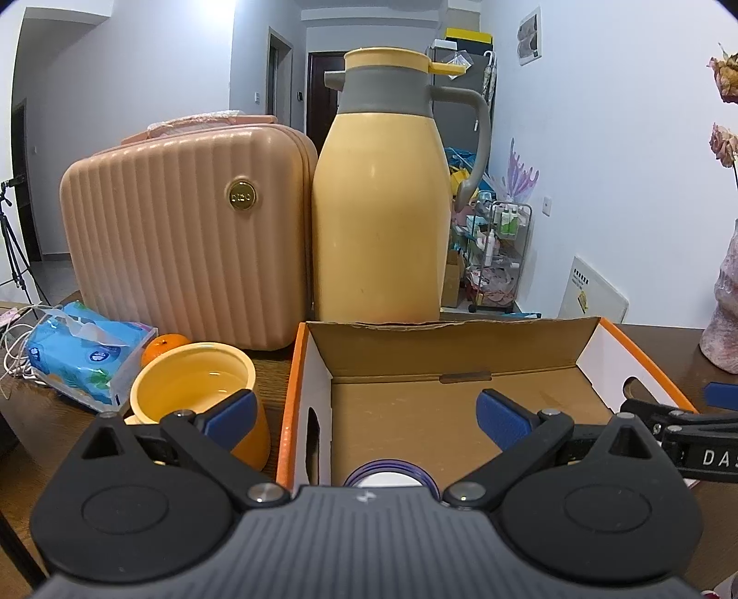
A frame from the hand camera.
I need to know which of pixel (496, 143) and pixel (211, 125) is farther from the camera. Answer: Pixel (496, 143)
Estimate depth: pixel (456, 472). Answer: 247 mm
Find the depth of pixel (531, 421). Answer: 97 mm
